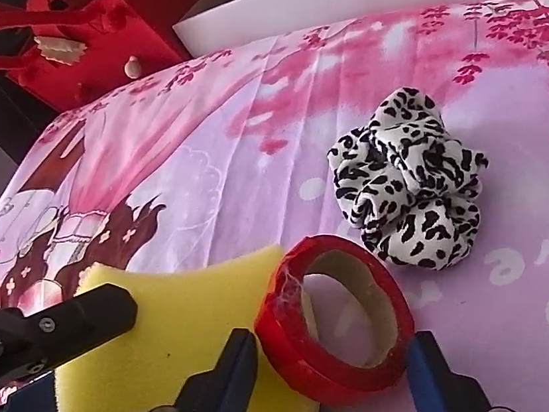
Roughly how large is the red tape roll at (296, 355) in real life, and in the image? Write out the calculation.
True size: about 5.1 cm
Edge pixels: (282, 261), (388, 387)
Size in pixels = sqrt((388 - 282)^2 + (387 - 261)^2) = 165 px
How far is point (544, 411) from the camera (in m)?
0.108
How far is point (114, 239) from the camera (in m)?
0.244
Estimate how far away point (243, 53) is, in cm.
33.8
